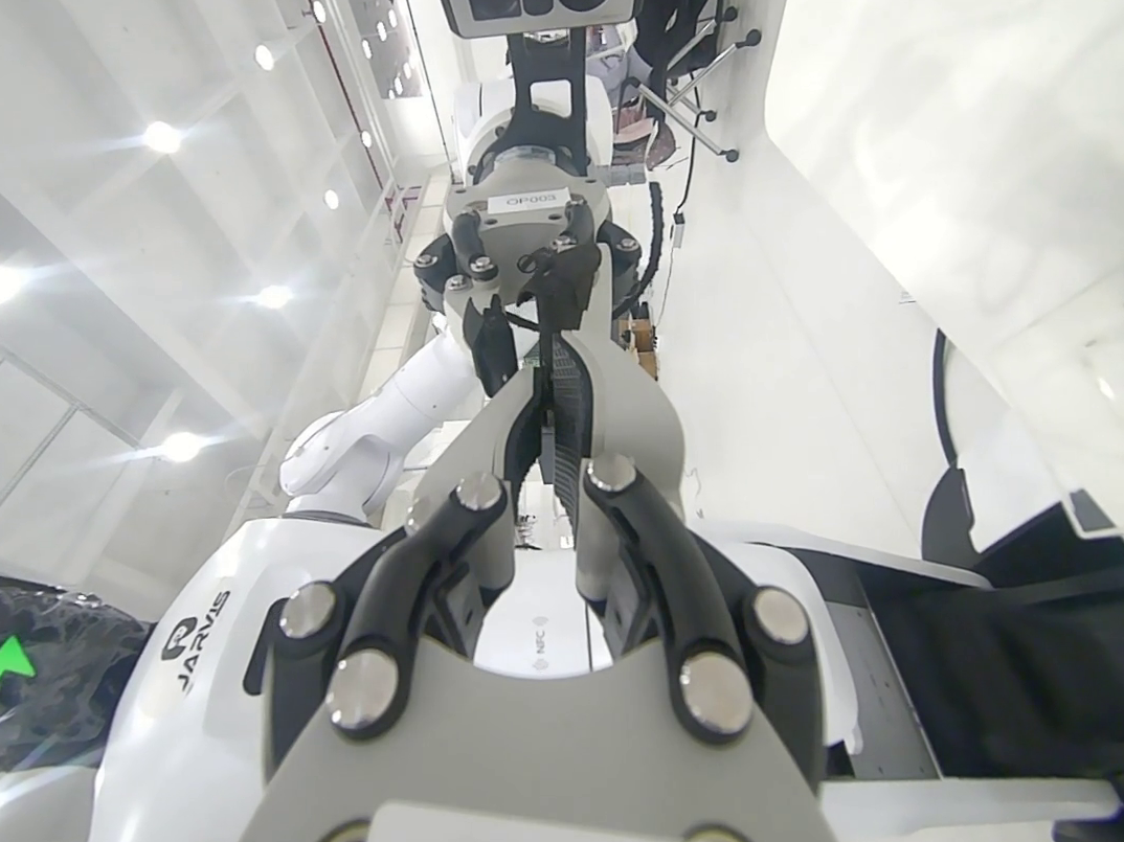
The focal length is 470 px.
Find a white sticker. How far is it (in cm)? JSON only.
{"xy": [522, 201], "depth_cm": 19.3}
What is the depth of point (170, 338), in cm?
399.2
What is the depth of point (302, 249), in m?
5.304
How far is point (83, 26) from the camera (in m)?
3.462
